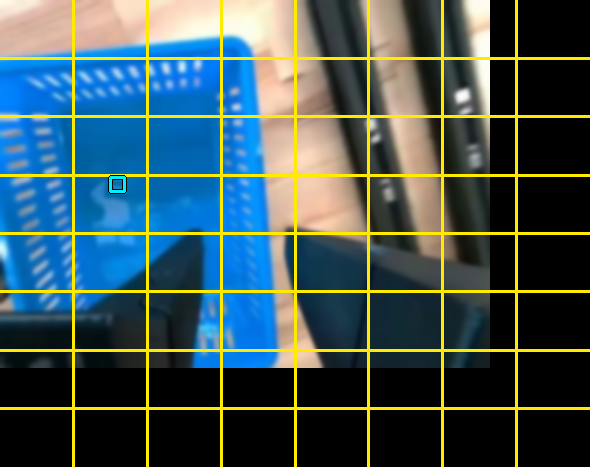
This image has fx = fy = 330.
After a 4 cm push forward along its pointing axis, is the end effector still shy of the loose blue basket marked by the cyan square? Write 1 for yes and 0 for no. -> 1
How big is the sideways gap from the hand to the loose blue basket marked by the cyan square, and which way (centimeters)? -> Left: 6.8 cm.
